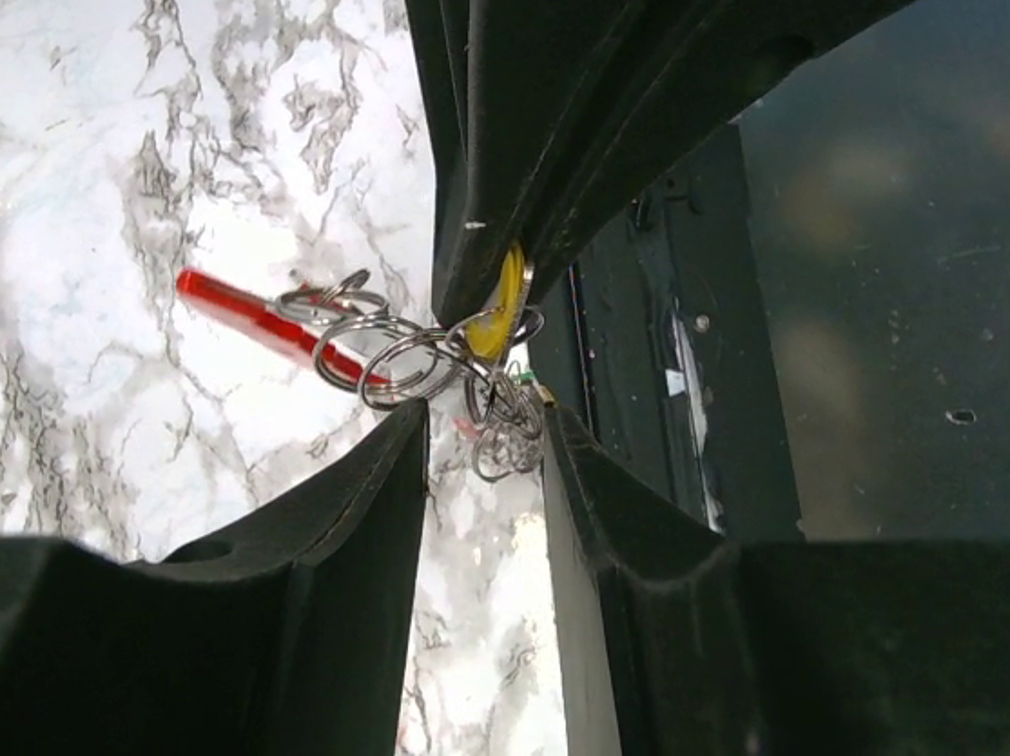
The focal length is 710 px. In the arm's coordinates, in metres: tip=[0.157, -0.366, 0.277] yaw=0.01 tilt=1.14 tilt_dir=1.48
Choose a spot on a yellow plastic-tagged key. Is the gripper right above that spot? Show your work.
Yellow plastic-tagged key: pixel (486, 334)
Spot straight below the gripper: (410, 478)
Offset right in the image ≈ -0.003 m
Offset up in the image ≈ 0.013 m
Image right, in the arm's axes = (cos(yaw), sin(yaw)) = (cos(0.01), sin(0.01)) = (1.000, 0.010)
Image up, in the arm's axes = (-sin(yaw), cos(yaw)) = (-0.010, 1.000)
Move = offset right · image right + offset up · image up = -0.003 · (1.000, 0.010) + 0.013 · (-0.010, 1.000) = (-0.003, 0.013) m
Target = tip + move = (0.157, -0.366) + (-0.003, 0.013) = (0.154, -0.353) m
Distance to move = √((-0.003)² + 0.013²) = 0.013 m
Lined up (within 0.02 m)? 0.013 < 0.02, so yes
